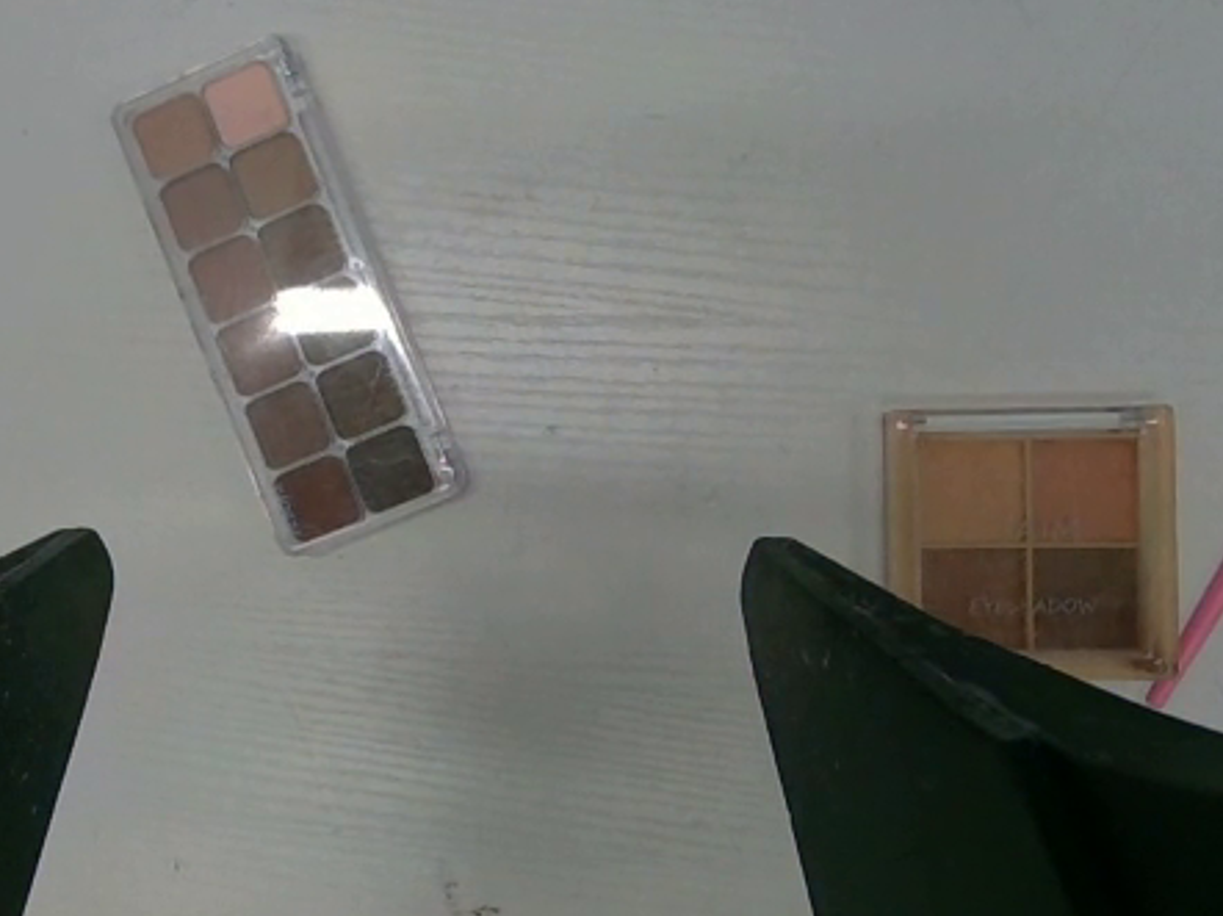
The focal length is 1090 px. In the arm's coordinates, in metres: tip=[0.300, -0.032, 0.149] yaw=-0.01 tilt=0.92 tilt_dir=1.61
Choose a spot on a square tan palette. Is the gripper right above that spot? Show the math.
Square tan palette: pixel (1030, 541)
Spot straight below the gripper: (481, 518)
Gap right in the picture ≈ 0.136 m
Gap up in the picture ≈ -0.005 m
Picture right, in the arm's axes = (cos(yaw), sin(yaw)) = (cos(-0.01), sin(-0.01)) = (1.000, -0.010)
Picture up, in the arm's axes = (-sin(yaw), cos(yaw)) = (0.010, 1.000)
Move = gap right · picture right + gap up · picture up = 0.136 · (1.000, -0.010) + (-0.005) · (0.010, 1.000) = (0.136, -0.006) m
Goal = tip + move = (0.300, -0.032) + (0.136, -0.006) = (0.436, -0.038) m
Distance to move = √(0.136² + (-0.006)²) = 0.136 m
Lined up (within 0.02 m)? 0.136 ≥ 0.02, so no
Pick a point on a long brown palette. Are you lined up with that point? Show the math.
Long brown palette: pixel (289, 294)
Spot straight below the gripper: (481, 518)
Gap right in the picture ≈ -0.051 m
Gap up in the picture ≈ 0.058 m
Picture right, in the arm's axes = (cos(yaw), sin(yaw)) = (cos(-0.01), sin(-0.01)) = (1.000, -0.010)
Picture up, in the arm's axes = (-sin(yaw), cos(yaw)) = (0.010, 1.000)
Move = gap right · picture right + gap up · picture up = -0.051 · (1.000, -0.010) + 0.058 · (0.010, 1.000) = (-0.050, 0.059) m
Goal = tip + move = (0.300, -0.032) + (-0.050, 0.059) = (0.250, 0.027) m
Distance to move = √((-0.050)² + 0.059²) = 0.077 m
Lined up (within 0.02 m)? 0.077 ≥ 0.02, so no
